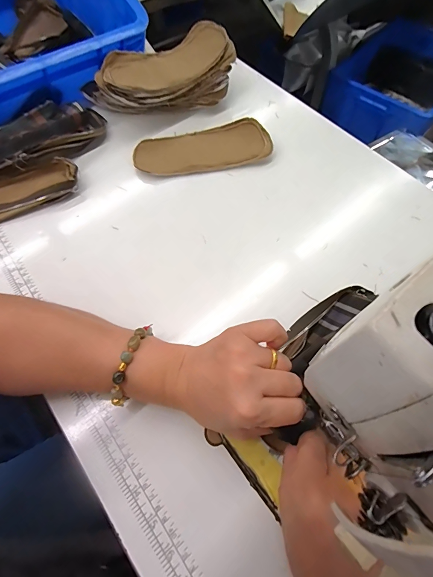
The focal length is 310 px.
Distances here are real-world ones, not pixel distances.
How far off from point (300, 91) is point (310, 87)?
36 millimetres

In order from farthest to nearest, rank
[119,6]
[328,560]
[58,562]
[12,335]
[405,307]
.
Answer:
[119,6], [58,562], [12,335], [328,560], [405,307]

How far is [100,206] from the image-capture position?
413 millimetres

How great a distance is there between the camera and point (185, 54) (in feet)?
1.578

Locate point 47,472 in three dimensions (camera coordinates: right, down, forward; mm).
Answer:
(-213, 231, 388)

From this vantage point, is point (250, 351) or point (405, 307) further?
point (250, 351)

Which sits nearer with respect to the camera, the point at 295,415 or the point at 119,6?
the point at 295,415

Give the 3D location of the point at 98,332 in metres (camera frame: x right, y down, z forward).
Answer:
(-0.107, 0.040, 0.280)

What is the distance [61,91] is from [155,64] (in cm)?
15.7

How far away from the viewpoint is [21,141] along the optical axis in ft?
1.320

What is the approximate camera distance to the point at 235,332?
0.838ft

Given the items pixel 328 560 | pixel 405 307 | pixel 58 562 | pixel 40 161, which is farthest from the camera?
pixel 40 161

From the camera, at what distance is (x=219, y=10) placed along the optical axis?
4.485 feet

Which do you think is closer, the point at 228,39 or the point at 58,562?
the point at 58,562

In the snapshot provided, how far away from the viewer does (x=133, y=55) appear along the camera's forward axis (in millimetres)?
474

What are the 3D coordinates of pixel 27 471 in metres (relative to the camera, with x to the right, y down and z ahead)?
(-0.240, 0.233, 0.391)

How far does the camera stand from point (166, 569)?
0.245m

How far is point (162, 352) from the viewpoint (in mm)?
279

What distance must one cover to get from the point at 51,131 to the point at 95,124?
7.1 centimetres

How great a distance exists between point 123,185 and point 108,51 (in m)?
0.227

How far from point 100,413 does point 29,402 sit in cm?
52.6

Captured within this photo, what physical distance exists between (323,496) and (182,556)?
0.443 ft

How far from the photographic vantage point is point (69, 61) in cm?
45.6
